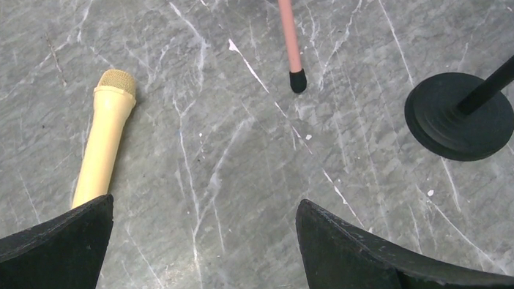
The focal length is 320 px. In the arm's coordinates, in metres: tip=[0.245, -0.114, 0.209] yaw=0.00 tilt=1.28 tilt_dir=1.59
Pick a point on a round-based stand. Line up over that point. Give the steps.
Round-based stand: pixel (464, 137)
Spot straight below the gripper: (223, 255)
Gap right in the picture ≈ 0.264 m
Gap up in the picture ≈ 0.122 m
Picture right, in the arm's axes = (cos(yaw), sin(yaw)) = (cos(0.00), sin(0.00)) = (1.000, 0.000)
Picture up, in the arm's axes = (-sin(yaw), cos(yaw)) = (0.000, 1.000)
Move = gap right · picture right + gap up · picture up = 0.264 · (1.000, 0.000) + 0.122 · (0.000, 1.000) = (0.264, 0.122) m
Goal = tip + move = (0.245, -0.114) + (0.264, 0.122) = (0.509, 0.008) m
Length of the move = √(0.264² + 0.122²) = 0.291 m
Lined up already (within 0.02 m)? 0.291 ≥ 0.02, so no
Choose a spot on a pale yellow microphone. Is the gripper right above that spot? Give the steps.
Pale yellow microphone: pixel (115, 90)
Spot straight below the gripper: (223, 255)
Gap right in the picture ≈ -0.123 m
Gap up in the picture ≈ 0.176 m
Picture right, in the arm's axes = (cos(yaw), sin(yaw)) = (cos(0.00), sin(0.00)) = (1.000, 0.000)
Picture up, in the arm's axes = (-sin(yaw), cos(yaw)) = (0.000, 1.000)
Move = gap right · picture right + gap up · picture up = -0.123 · (1.000, 0.000) + 0.176 · (0.000, 1.000) = (-0.123, 0.176) m
Goal = tip + move = (0.245, -0.114) + (-0.123, 0.176) = (0.122, 0.062) m
Length of the move = √((-0.123)² + 0.176²) = 0.215 m
Lined up (within 0.02 m)? 0.215 ≥ 0.02, so no
